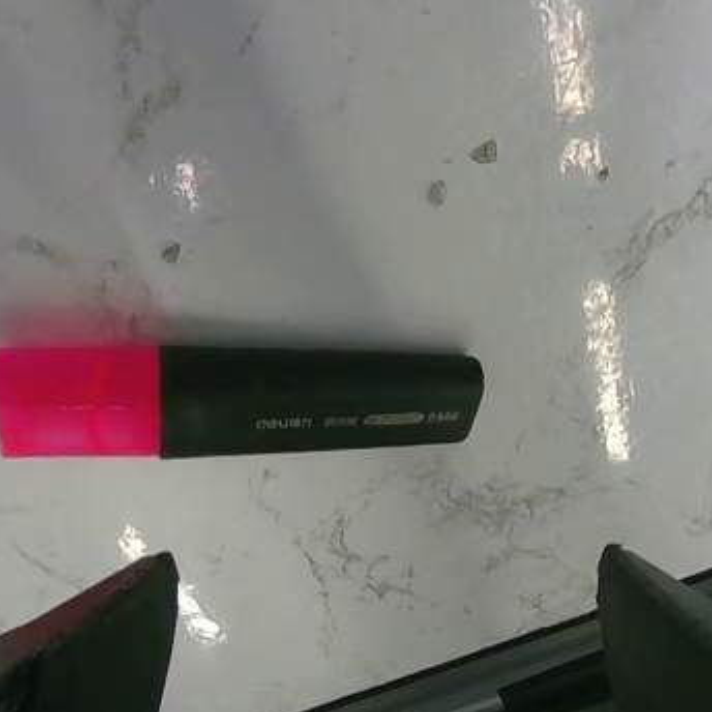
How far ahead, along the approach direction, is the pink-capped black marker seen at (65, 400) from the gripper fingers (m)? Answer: 0.032 m.
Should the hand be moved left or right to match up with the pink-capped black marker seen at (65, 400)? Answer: Left.
